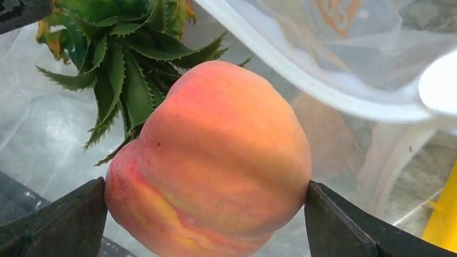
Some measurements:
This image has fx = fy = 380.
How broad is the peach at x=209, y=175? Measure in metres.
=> 0.059 m
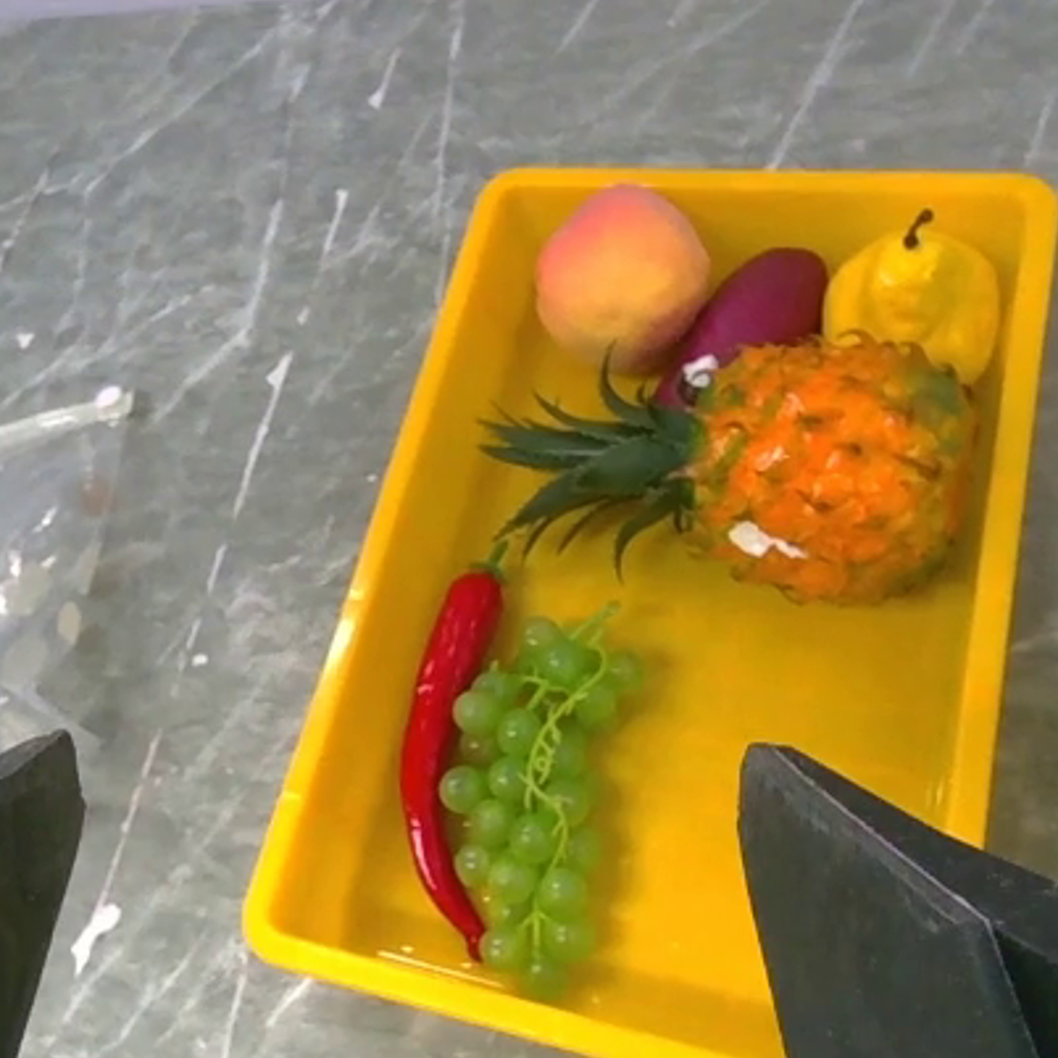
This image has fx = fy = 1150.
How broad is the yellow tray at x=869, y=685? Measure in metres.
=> 0.246 m
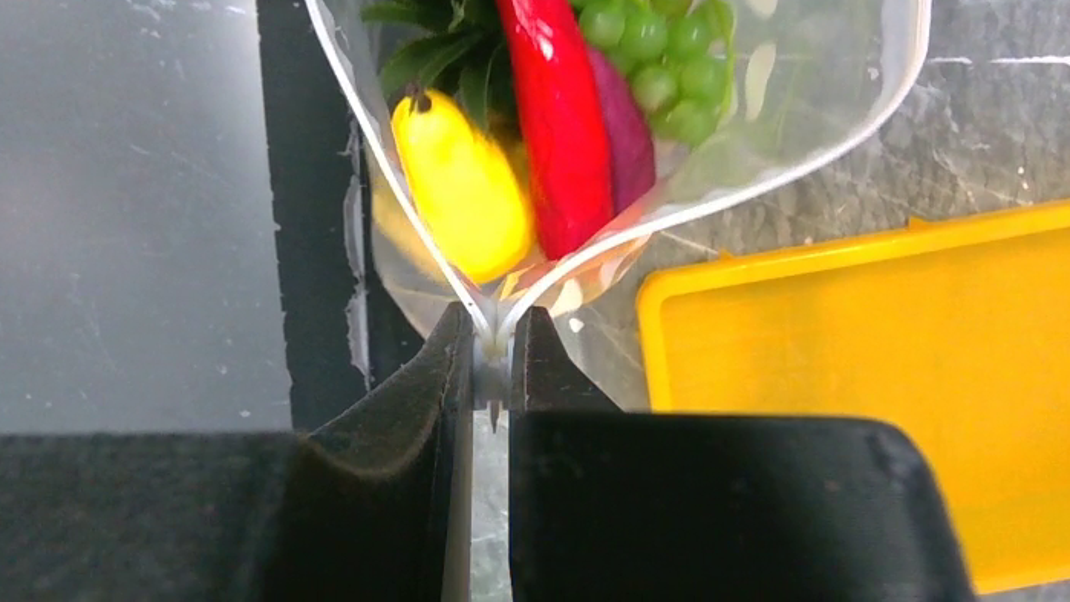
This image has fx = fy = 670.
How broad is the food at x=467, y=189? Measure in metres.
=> 0.039 m
